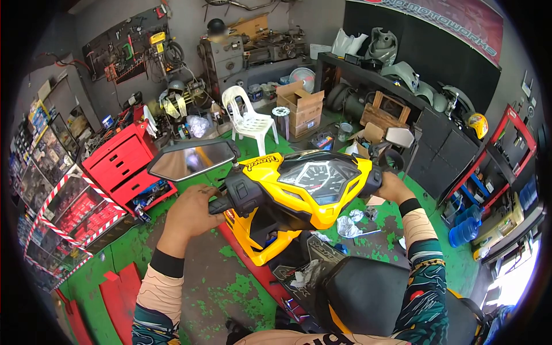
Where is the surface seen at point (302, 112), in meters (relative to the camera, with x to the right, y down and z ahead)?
(0.270, -0.651, 1.998)

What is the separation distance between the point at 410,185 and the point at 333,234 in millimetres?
1311

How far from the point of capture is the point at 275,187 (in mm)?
354

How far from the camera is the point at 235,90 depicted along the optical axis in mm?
1667

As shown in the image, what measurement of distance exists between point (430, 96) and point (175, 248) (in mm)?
2032

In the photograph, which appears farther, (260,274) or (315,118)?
(315,118)

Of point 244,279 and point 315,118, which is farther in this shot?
point 315,118

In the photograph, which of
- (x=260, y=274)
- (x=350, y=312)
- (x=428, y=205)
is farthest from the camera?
(x=428, y=205)

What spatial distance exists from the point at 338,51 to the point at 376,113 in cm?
94.9

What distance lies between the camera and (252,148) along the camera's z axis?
2020 mm

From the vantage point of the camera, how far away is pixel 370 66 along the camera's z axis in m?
1.534

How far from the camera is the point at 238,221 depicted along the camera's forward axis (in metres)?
0.493

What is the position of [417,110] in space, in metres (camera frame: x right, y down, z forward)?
(1.475, -0.615, 1.392)

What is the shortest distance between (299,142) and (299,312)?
73.90 inches

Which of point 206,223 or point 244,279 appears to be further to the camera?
point 244,279

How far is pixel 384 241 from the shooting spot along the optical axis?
136.3 cm

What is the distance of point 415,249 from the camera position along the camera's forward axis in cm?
29.3

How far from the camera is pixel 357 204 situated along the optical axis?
5.192 feet

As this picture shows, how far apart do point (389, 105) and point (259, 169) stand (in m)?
2.015

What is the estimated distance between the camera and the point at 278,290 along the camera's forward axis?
99.8 centimetres

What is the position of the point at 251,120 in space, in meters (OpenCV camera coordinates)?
(-0.310, -0.508, 1.853)

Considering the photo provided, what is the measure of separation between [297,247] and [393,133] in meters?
0.699

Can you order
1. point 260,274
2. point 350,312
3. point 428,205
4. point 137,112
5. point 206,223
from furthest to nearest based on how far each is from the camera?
point 428,205
point 137,112
point 260,274
point 350,312
point 206,223
